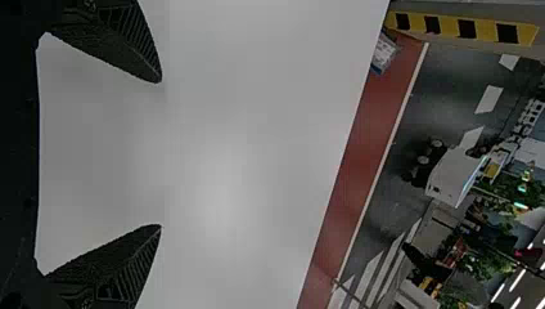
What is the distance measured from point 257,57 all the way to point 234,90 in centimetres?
3.9

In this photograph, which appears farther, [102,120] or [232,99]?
[232,99]

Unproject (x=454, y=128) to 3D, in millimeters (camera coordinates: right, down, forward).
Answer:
(3010, -419, 4577)

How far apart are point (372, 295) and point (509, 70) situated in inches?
221.25

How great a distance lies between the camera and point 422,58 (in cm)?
258.1

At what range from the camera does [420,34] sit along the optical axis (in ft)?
6.45

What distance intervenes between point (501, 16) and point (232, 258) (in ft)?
6.13

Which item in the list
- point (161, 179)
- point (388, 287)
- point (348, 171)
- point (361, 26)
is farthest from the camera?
point (388, 287)

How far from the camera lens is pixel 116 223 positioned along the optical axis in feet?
0.76

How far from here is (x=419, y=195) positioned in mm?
4781

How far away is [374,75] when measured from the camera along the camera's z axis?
2.09m

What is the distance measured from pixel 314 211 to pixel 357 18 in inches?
11.83

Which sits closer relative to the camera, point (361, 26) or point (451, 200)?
point (361, 26)

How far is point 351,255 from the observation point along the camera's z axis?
11.285 ft

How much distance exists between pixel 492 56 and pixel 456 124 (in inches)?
48.67

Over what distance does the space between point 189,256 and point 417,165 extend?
4.21 m

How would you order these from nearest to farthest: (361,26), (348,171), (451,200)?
(361,26)
(348,171)
(451,200)

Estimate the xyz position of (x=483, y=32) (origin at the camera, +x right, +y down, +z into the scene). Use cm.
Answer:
(117.5, -67.0, 153.2)

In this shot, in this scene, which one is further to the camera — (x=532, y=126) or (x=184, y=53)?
(x=532, y=126)

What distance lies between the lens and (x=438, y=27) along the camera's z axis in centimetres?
167.6

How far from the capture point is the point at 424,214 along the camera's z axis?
5743 millimetres

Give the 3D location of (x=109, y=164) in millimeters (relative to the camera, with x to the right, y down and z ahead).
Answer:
(-123, 8, 209)

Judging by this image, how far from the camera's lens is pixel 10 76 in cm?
8.6
